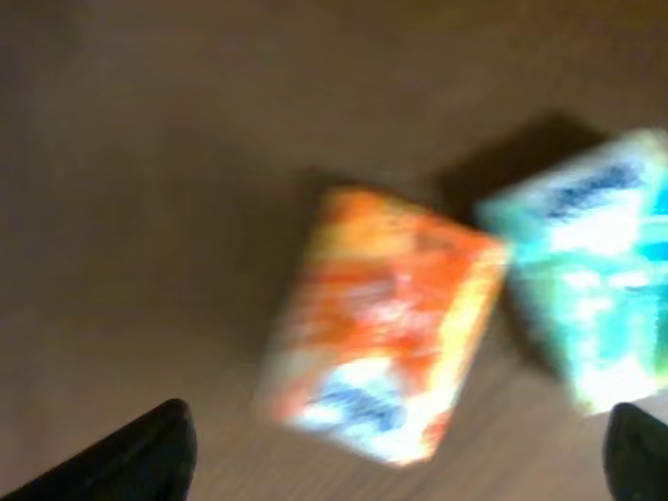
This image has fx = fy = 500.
Pushing the green-and-white Kleenex tissue pack from its right side in the image, would it travel toward the edge or the middle of the photo?
a. the edge b. the middle
b. the middle
If the arm must stay on the far side of the green-and-white Kleenex tissue pack from the packet near (379, 333), which side of the green-and-white Kleenex tissue pack should it be on, right or left?
a. right b. left
a. right
